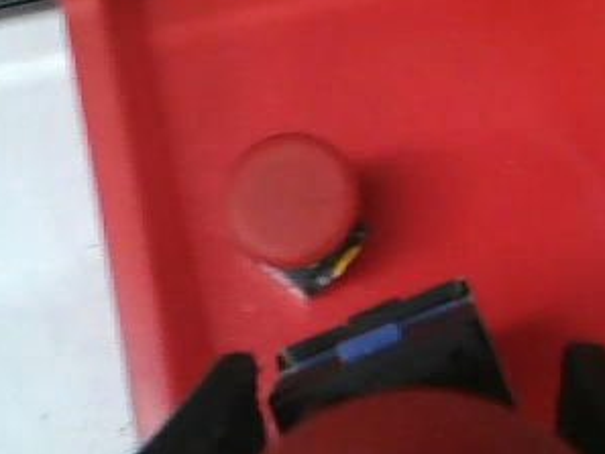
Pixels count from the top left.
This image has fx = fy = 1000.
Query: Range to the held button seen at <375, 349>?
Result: Close to 4.5 inches.
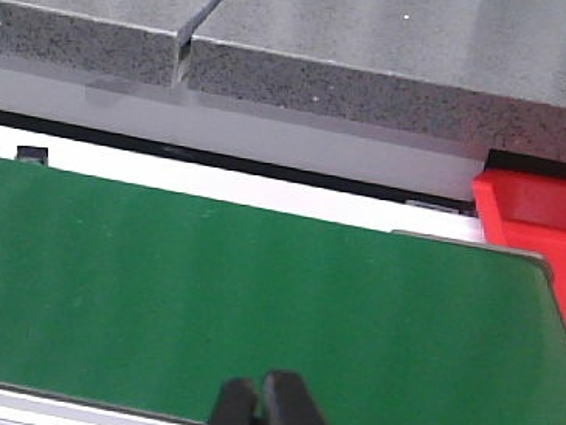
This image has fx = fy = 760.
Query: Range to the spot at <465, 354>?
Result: Close to 11.8 inches.
